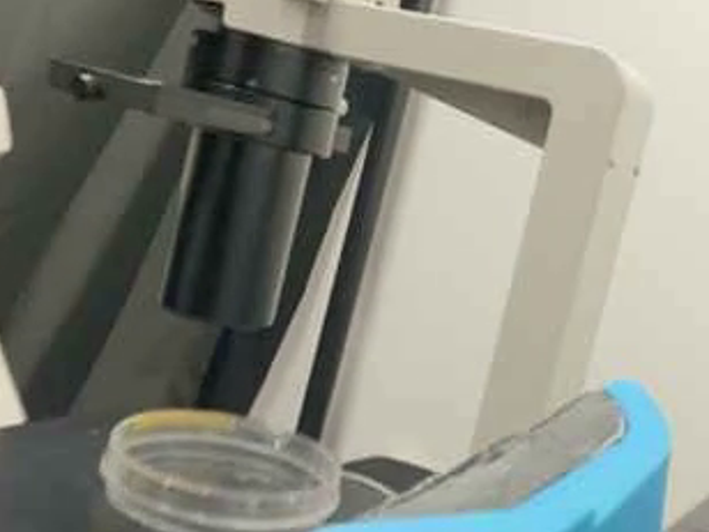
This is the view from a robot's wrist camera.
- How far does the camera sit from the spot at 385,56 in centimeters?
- About 37.8 cm
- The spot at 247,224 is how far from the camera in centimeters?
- About 42.1 cm
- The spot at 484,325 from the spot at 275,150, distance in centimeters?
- About 83.7 cm
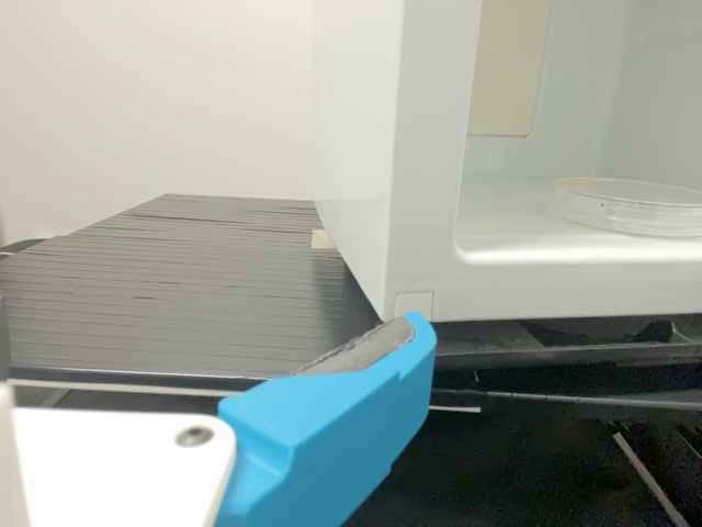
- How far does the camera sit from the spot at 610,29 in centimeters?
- About 47.8 cm
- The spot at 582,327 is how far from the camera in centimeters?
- About 27.9 cm
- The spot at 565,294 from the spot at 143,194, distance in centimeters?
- About 102.4 cm
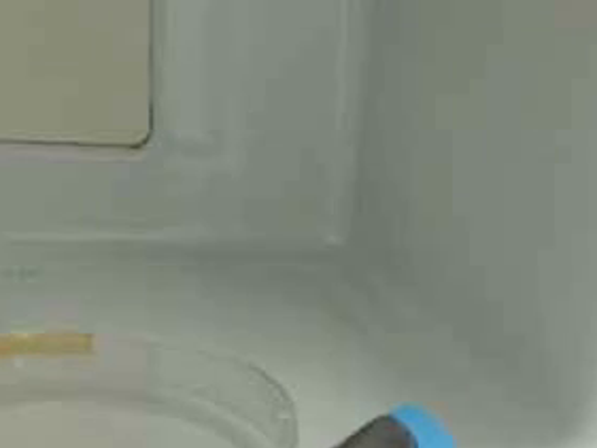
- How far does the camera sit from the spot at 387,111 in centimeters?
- About 35.6 cm
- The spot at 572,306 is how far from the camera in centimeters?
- About 23.0 cm
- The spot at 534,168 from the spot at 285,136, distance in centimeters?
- About 14.6 cm
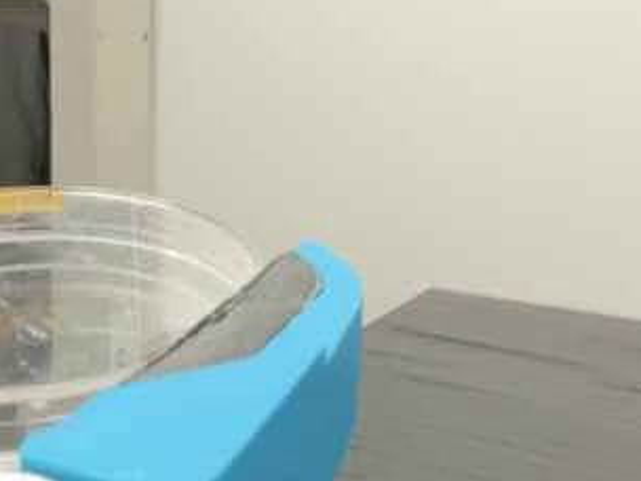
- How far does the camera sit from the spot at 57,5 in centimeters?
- About 38.5 cm
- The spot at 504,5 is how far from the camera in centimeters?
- About 109.7 cm
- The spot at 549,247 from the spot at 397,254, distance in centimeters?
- About 18.8 cm
